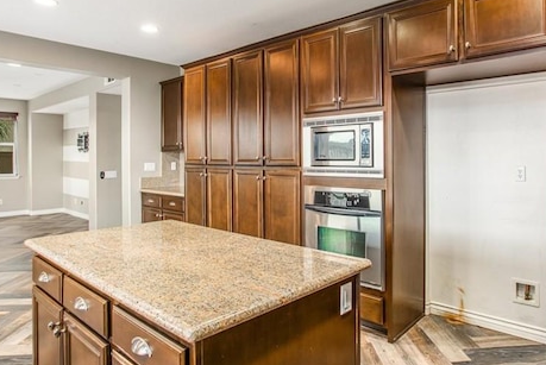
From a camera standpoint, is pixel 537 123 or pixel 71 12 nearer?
pixel 537 123

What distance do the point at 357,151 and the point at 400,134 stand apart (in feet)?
1.10

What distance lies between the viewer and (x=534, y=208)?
2.57 metres

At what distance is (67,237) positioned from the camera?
83.2 inches

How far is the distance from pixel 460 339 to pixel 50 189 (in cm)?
926

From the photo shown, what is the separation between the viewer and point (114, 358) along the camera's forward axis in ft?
4.53

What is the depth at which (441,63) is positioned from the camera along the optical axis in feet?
7.73

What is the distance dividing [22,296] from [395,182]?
3.66 metres

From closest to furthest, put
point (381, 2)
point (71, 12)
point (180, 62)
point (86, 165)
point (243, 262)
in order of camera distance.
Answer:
point (243, 262), point (381, 2), point (71, 12), point (180, 62), point (86, 165)

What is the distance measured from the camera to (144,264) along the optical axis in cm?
158

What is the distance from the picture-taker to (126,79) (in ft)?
15.8

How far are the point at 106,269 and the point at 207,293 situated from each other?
52 centimetres

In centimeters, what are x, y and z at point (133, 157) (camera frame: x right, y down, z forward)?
(-170, -32, 492)

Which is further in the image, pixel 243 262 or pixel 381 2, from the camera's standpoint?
pixel 381 2

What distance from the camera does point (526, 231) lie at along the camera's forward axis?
8.59ft

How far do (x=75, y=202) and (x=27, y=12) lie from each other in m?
6.50

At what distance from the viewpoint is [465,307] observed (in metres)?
2.97

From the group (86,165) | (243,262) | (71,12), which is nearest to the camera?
(243,262)

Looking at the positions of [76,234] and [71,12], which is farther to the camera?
[71,12]

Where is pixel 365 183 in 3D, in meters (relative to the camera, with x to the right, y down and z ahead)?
(0.69, 0.01, 2.79)

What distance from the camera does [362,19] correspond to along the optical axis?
278cm

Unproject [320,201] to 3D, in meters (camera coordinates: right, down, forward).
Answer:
(0.39, 0.15, 3.08)

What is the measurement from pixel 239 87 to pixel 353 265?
2.68 m
